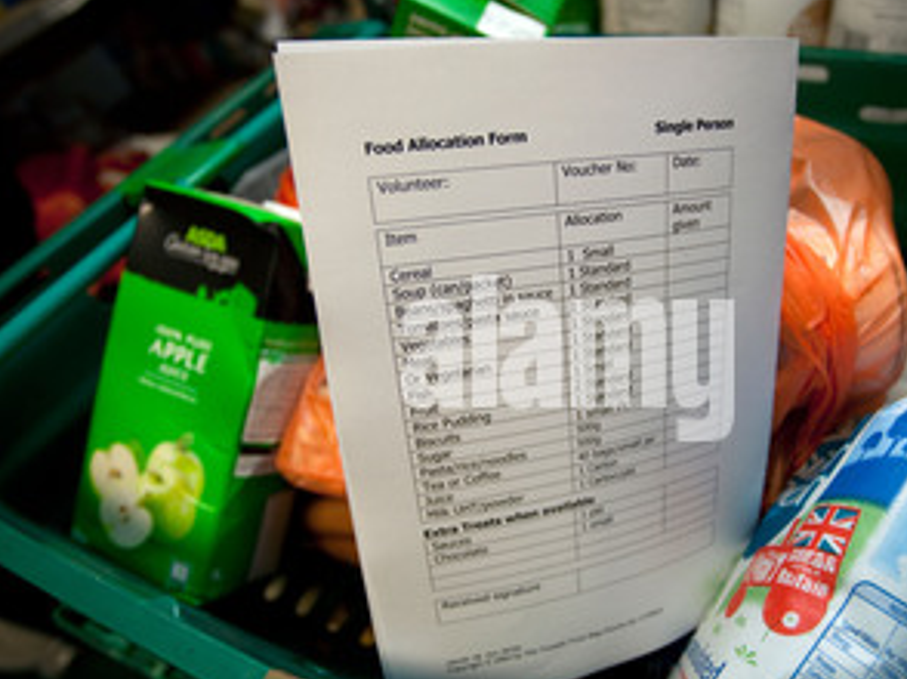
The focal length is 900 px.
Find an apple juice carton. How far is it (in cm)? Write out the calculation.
Location: (198, 393)
Endpoints: (171, 591), (226, 199)
Apparent span = √((226 − 171)² + (591 − 199)²) = 396 px
True span ≈ 20.6 cm
Depth = focal length × true span ÷ apparent span = 900 × 20.6 ÷ 396 = 46.8 cm
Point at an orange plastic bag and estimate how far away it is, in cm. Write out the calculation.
Location: (834, 297)
Endpoints: (769, 501), (849, 137)
Apparent span = √((849 − 769)² + (501 − 137)²) = 373 px
True span ≈ 19.5 cm
Depth = focal length × true span ÷ apparent span = 900 × 19.5 ÷ 373 = 47.1 cm
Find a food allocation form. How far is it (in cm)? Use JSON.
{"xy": [544, 334], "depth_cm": 34.8}
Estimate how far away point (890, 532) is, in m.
0.35
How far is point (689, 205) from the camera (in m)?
0.35
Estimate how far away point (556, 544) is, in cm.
39.0
